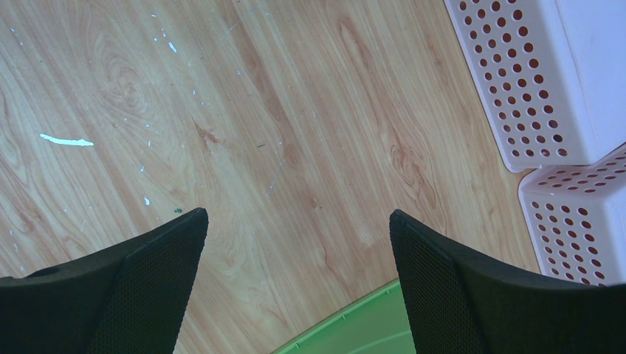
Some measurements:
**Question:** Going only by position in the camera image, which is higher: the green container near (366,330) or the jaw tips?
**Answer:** the jaw tips

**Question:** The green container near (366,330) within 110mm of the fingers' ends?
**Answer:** no

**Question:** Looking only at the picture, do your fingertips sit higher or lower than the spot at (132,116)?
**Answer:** lower

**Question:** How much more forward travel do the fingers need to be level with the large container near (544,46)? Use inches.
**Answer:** ~6.8in

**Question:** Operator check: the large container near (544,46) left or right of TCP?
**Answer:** right

